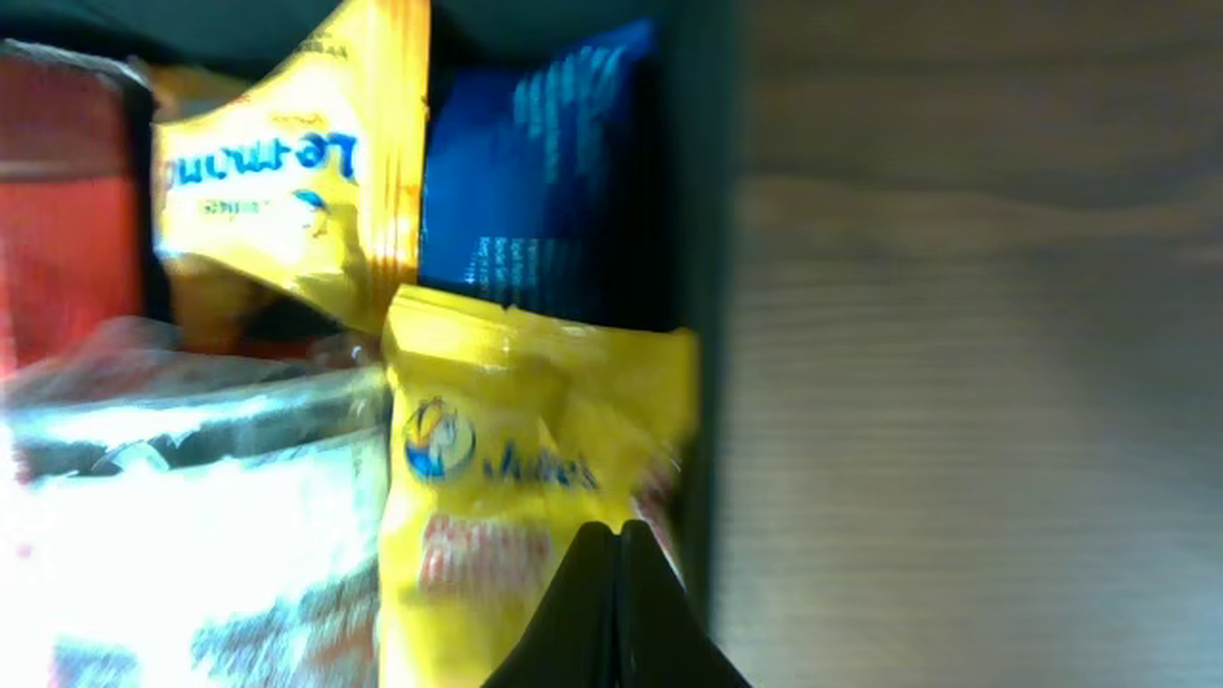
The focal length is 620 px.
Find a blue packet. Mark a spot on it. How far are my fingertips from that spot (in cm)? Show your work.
Where the fingertips would meet: at (604, 569), depth ≈ 9.5 cm
Blue packet: at (532, 161), depth ≈ 11.4 cm
Forward = object depth − fingertip depth = 11.4 − 9.5 = 1.9 cm
Right of the fingertips ≈ -1.3 cm
Down from the fingertips ≈ -6.8 cm
Straight-line distance = √(forward² + right² + down²) = √(1.9² + (-1.3)² + (-6.8)²) = 7.2 cm
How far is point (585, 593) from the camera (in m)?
0.072
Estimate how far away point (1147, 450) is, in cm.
17.2
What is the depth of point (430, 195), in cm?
11.8
